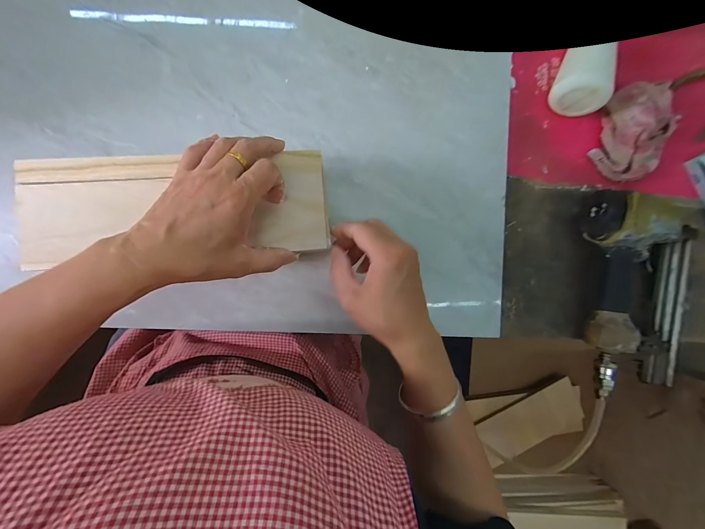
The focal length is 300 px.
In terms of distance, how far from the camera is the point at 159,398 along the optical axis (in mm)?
198

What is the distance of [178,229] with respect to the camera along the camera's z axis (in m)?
0.232

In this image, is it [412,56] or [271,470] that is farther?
[412,56]

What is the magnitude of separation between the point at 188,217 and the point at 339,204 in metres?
0.176

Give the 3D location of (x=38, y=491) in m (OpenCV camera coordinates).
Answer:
(-0.139, 0.100, 0.134)

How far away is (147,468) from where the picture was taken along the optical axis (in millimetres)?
149

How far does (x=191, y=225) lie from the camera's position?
0.235 metres

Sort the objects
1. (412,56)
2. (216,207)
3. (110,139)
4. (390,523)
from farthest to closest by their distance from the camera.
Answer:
(412,56)
(110,139)
(216,207)
(390,523)

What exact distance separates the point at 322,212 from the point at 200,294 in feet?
0.563

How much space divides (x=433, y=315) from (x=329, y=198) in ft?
0.637

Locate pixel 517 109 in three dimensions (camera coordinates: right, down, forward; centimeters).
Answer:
(22.5, -21.0, 41.3)

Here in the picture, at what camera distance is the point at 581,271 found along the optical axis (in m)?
0.395

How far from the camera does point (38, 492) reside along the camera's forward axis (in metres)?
0.134

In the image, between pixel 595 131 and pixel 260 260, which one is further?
pixel 595 131

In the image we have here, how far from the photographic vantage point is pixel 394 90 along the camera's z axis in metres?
0.378

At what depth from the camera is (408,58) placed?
1.261ft

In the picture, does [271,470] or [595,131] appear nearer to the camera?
[271,470]

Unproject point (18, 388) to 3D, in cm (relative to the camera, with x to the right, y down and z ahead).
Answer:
(-21.9, 8.1, 19.9)

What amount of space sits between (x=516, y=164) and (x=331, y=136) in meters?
0.249

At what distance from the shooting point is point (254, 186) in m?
0.251

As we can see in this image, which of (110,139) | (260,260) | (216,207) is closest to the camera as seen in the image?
(216,207)

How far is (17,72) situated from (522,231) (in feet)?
2.047

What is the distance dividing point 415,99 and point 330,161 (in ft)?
0.439
